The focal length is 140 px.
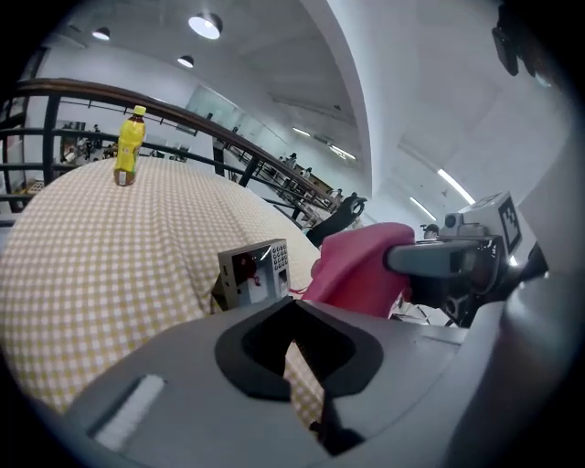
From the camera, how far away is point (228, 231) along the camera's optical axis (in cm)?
40.8

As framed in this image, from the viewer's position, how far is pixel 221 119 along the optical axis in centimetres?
534.4

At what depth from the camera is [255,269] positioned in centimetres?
23.4

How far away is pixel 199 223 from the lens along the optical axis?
0.354m

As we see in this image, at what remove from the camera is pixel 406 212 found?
5.588 metres

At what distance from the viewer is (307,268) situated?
1.753 ft

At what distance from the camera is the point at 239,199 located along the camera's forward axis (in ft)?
2.079

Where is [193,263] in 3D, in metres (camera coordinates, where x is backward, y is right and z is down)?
(-0.256, -0.214, 0.067)

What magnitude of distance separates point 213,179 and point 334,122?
6048 mm

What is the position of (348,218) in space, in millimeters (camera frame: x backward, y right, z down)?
(-1068, 447, -117)

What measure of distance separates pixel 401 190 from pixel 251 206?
7583 millimetres

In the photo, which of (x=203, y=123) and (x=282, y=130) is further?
(x=282, y=130)

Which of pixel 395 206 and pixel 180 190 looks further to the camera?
pixel 395 206

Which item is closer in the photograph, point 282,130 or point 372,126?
point 372,126

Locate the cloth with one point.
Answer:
(360, 270)

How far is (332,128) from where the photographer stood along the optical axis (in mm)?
5083

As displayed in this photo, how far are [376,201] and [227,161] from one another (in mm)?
7457

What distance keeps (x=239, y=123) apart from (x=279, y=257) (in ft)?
27.328
